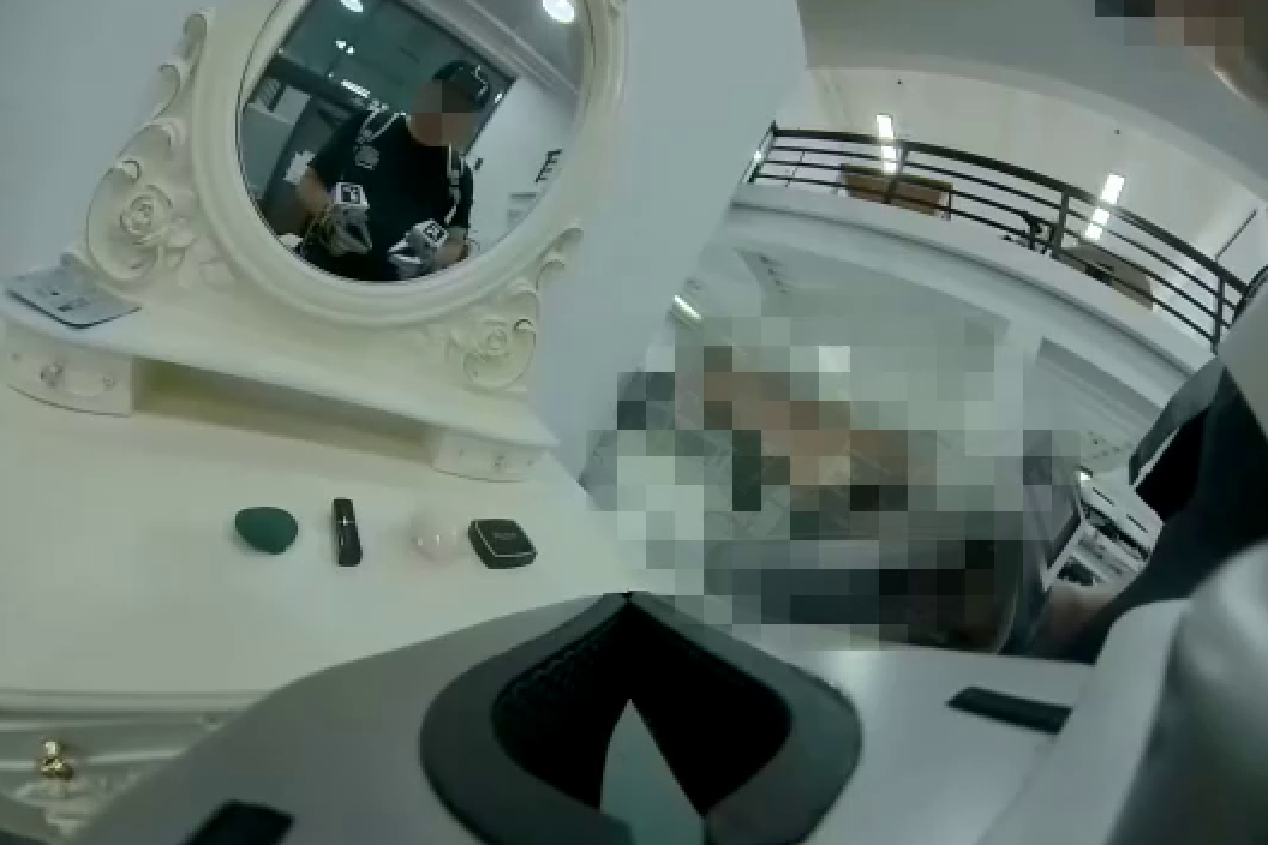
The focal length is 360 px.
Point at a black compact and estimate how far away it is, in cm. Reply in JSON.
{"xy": [503, 546], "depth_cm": 39.1}
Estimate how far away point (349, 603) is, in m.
0.238
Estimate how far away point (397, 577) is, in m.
0.292
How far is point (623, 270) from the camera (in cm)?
67.5
